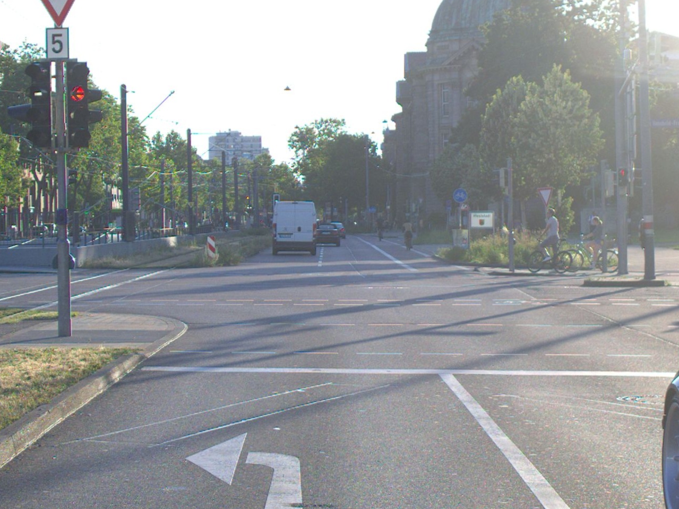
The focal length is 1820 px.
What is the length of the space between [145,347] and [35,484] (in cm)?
1083

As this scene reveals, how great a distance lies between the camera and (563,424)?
44.4 ft

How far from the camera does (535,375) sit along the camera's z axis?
17.9 meters

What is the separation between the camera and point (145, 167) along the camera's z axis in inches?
2972

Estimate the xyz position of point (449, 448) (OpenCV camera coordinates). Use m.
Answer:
(0.72, 1.26, 11.94)

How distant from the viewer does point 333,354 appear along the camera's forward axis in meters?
20.4

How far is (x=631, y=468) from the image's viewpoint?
11.1 m

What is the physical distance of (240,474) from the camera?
10706 mm

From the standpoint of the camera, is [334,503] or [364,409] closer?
[334,503]

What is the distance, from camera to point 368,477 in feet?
34.9

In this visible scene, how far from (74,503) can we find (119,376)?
6.44 metres

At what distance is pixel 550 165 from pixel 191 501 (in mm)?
60880

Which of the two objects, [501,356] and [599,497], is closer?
[599,497]

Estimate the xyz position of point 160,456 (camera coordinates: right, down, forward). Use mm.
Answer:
(-1124, 1261, 11401)

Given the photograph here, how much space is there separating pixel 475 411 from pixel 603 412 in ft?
3.28

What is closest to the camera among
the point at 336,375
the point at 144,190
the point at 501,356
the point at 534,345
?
the point at 336,375

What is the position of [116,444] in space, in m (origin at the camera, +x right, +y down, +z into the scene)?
(-1.47, 1.24, 11.98)

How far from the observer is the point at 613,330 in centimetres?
2531

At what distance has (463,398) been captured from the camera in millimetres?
15442

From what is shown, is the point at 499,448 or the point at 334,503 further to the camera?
the point at 499,448

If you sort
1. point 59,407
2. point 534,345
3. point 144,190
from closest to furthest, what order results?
point 59,407 < point 534,345 < point 144,190

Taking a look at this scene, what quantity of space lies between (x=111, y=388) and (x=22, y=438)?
389 centimetres

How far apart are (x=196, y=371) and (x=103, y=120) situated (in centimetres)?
576
